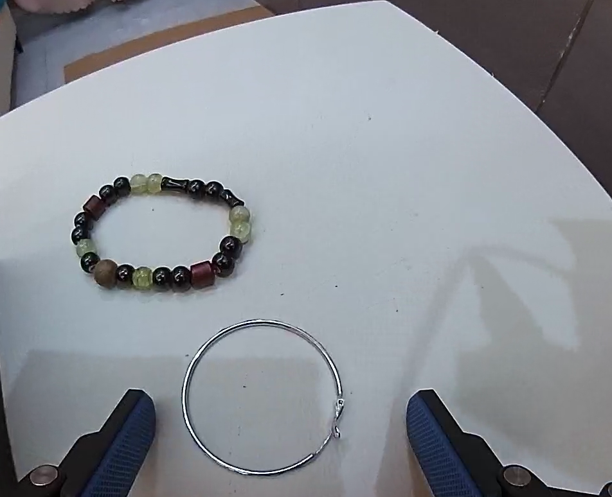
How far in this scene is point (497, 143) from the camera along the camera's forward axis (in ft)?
0.59

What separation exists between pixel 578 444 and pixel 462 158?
13.1 cm

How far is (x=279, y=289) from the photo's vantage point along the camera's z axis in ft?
0.43

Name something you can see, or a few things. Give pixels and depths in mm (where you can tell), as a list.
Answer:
- thin silver hoop (187,402)
- white table (404,164): 166 mm

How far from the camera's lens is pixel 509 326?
5.08 inches

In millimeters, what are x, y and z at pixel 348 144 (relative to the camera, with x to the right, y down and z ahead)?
(19, -46, 170)

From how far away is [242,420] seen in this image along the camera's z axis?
0.11 m

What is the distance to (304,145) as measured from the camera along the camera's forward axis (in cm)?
16.8

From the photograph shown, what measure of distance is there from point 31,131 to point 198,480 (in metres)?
0.19

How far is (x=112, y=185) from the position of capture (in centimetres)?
14.8

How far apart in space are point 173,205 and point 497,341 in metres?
0.13

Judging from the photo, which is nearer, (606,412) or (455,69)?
(606,412)

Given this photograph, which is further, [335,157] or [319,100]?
[319,100]

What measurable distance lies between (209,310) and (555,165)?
181 millimetres

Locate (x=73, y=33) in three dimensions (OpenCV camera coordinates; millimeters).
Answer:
(-801, -801, 1083)

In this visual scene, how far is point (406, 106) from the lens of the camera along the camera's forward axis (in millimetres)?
188

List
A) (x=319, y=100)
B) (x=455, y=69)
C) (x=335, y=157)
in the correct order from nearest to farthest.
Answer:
(x=335, y=157) < (x=319, y=100) < (x=455, y=69)

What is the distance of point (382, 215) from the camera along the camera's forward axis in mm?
151
